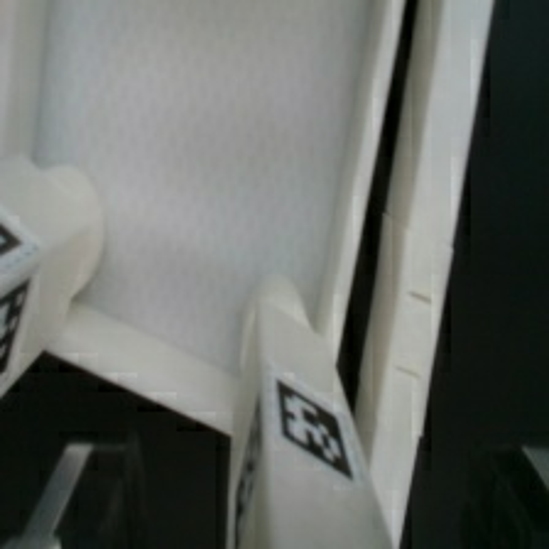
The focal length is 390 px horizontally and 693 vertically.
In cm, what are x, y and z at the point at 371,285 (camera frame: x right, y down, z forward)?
(4.8, 0.4, 20.0)

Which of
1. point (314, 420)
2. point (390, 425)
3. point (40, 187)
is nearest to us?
point (314, 420)

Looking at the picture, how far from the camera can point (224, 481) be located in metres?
0.209

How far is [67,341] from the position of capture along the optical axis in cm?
17.5

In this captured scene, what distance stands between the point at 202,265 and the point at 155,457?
0.208 ft

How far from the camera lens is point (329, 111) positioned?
0.188 meters

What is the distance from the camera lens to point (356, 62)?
0.611 feet

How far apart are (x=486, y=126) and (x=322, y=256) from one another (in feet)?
0.294

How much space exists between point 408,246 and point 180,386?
0.108 metres

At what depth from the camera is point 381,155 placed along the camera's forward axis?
0.192 m

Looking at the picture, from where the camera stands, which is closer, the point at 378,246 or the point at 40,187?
the point at 40,187

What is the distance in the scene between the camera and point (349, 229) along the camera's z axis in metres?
0.176

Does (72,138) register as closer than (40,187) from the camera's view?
No

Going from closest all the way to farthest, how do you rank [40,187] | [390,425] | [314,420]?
1. [314,420]
2. [40,187]
3. [390,425]

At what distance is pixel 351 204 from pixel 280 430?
91 millimetres

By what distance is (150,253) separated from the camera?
0.626 feet

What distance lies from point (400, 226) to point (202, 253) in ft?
0.312

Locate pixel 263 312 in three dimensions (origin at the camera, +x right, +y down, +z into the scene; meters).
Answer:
(-0.006, 0.009, 0.148)

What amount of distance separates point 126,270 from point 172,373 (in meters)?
0.038

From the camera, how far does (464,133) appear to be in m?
0.166

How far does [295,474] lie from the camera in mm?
93

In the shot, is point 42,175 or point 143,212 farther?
point 143,212

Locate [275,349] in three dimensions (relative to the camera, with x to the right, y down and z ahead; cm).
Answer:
(-0.1, 1.5, 13.2)
